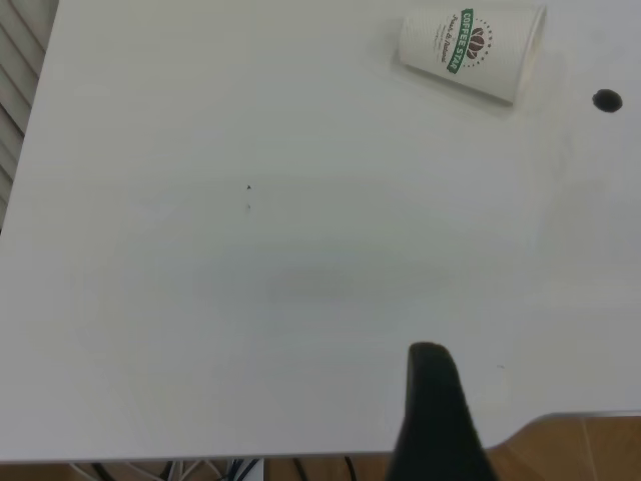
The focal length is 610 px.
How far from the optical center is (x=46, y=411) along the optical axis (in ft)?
1.569

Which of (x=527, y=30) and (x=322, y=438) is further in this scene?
(x=527, y=30)

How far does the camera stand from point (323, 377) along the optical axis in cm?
48.4

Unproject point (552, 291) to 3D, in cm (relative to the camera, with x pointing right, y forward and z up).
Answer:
(18.6, 51.0, -3.6)

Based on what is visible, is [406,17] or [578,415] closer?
[578,415]

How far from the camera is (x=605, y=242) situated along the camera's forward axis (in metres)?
0.528

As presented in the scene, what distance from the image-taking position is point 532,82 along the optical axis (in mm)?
604

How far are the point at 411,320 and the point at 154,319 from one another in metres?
0.211

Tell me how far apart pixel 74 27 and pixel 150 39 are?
0.277 ft

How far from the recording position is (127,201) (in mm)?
557

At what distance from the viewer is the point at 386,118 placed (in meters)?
0.590

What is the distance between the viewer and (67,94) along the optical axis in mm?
612

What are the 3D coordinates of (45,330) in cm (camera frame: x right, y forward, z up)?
(-23.0, 50.6, -6.7)

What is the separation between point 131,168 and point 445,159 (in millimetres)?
291

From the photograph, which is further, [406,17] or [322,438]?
[406,17]

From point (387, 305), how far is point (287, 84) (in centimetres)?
25.0

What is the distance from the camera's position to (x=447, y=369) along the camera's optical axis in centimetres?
11.3

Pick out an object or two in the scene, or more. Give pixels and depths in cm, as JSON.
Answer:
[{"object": "cup", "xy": [470, 51], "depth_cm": 54.5}]
